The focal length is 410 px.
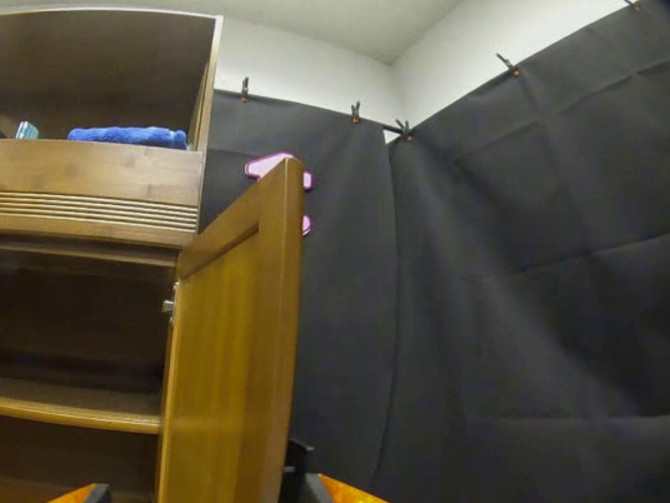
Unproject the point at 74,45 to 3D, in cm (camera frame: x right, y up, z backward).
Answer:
(-47.8, 53.0, -61.2)

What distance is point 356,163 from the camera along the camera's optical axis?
51.13 inches

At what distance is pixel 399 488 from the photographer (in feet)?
2.928

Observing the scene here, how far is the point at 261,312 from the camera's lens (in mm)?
209

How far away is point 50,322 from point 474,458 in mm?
997

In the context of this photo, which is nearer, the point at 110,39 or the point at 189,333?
the point at 189,333

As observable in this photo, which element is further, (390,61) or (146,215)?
(390,61)

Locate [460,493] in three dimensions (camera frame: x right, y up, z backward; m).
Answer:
(0.359, -0.611, -0.773)

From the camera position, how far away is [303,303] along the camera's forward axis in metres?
1.054

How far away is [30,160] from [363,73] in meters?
2.453

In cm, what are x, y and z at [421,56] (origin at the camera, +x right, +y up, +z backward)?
(67.9, 143.9, -233.1)

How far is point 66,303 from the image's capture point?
24.62 inches

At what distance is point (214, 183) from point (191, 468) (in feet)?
3.016

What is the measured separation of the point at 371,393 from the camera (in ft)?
3.418

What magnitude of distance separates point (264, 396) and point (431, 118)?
1.342 meters

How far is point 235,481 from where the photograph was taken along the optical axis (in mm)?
187

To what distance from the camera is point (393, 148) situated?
141.2 cm

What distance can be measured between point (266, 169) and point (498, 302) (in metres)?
0.746

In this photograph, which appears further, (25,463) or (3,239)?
(25,463)

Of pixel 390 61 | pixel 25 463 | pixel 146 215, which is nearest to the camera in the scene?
pixel 146 215

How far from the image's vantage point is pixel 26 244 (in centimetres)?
36.2

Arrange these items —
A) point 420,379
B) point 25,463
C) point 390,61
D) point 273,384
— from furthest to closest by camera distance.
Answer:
point 390,61, point 420,379, point 25,463, point 273,384

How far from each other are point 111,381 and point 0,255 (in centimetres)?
36.1
